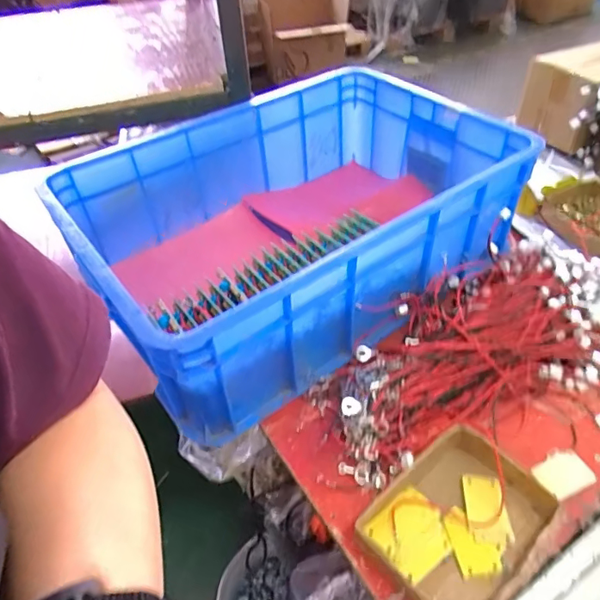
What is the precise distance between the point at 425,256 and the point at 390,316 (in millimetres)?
96

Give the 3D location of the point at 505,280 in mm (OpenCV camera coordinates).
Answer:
(311, -30, 739)

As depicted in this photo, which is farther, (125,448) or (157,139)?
(157,139)

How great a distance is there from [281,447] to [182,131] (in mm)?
502

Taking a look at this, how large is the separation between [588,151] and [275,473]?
3.023 ft

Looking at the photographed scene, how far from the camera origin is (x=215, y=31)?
1057mm

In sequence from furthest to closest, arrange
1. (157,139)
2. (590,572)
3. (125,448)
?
1. (157,139)
2. (590,572)
3. (125,448)

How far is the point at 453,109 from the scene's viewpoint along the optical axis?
78.4 centimetres

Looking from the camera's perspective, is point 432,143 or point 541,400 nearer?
point 541,400

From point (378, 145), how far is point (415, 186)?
0.477ft

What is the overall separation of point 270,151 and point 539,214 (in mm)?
501

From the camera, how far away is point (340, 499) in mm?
553

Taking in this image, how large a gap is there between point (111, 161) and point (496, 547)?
0.70m

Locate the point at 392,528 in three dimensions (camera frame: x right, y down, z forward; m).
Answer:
(0.096, 0.235, 0.507)

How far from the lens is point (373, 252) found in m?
0.58

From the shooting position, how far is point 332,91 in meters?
0.91

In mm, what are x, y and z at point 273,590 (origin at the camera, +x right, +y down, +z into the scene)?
(-60, 657, 1120)

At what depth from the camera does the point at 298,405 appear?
636 millimetres

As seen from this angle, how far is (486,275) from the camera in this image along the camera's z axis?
0.76 meters

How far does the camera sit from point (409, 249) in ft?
2.07

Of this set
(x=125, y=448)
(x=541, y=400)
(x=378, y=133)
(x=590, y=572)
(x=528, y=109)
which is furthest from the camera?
(x=528, y=109)

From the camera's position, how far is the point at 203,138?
2.650 feet

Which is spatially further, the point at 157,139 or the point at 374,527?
the point at 157,139
